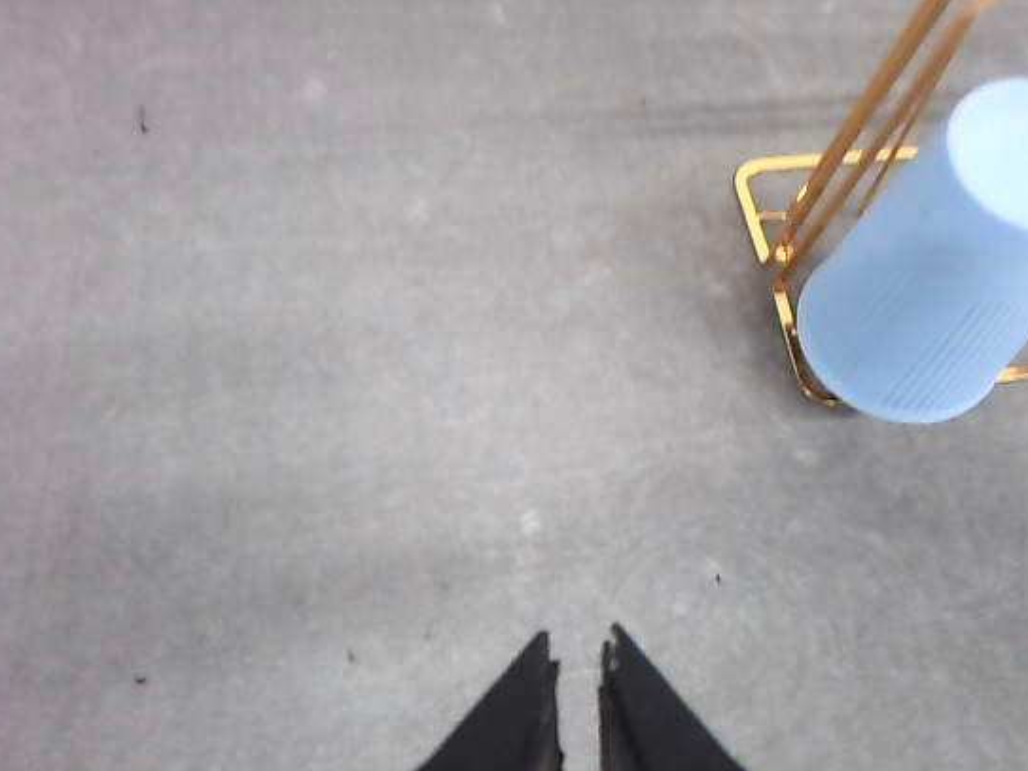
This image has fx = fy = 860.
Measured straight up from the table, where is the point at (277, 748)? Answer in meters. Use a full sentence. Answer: Relative to the table, the height of the point at (277, 748) is 0.000 meters.
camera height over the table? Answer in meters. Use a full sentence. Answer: The camera is 0.338 meters above the table.
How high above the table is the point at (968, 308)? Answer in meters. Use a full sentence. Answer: Relative to the table, the height of the point at (968, 308) is 0.111 meters.
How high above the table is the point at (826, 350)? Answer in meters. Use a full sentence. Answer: The point at (826, 350) is 0.051 meters above the table.
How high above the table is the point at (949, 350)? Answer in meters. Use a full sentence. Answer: Measured up from the table, the point at (949, 350) is at 0.088 meters.
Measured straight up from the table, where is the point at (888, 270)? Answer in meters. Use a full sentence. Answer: Measured up from the table, the point at (888, 270) is at 0.104 meters.
